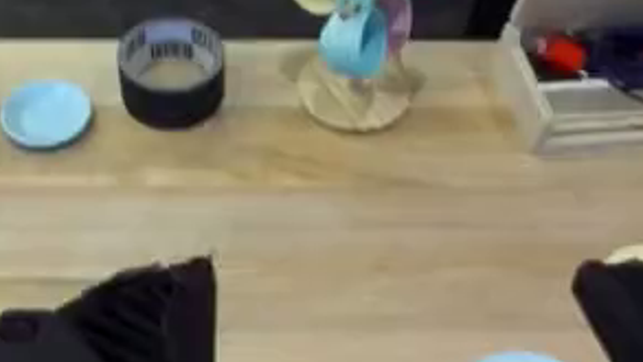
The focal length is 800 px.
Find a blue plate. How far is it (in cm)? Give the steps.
Pixel: (42, 119)
Edge pixels: (1, 115), (91, 115)
Apparent size = 91 - 1 = 90 px
Actual size ≈ 7.9 cm
Distance = focal length · actual size / apparent size = 800 · 7.9 / 90 = 70.2 cm
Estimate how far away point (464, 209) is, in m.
0.657
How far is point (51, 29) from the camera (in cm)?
199.9
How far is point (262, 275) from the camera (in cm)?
61.9
